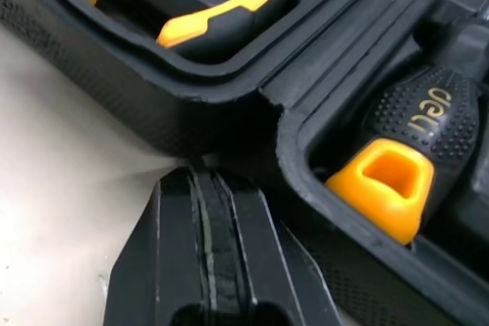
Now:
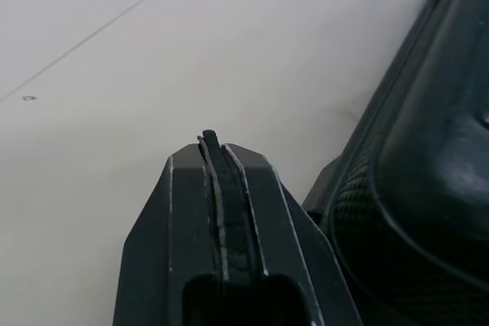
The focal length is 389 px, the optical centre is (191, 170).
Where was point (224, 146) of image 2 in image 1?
on the gripper
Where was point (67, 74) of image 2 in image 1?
out of view
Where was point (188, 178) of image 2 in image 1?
on the gripper
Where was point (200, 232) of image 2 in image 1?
on the gripper
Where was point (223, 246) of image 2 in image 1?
on the gripper
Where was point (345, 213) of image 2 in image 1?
on the gripper
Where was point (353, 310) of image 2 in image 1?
on the gripper
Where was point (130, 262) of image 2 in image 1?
on the gripper
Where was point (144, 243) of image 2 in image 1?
on the gripper
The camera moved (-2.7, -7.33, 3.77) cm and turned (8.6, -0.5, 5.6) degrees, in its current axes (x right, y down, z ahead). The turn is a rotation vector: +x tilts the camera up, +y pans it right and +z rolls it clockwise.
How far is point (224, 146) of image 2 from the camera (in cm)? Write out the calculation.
In image 1: it moves with the camera, so can't triangulate
Estimated depth ≈ 8.2 cm
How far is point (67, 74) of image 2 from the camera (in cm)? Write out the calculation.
In image 1: out of view, so can't triangulate
Estimated depth ≈ 15.9 cm
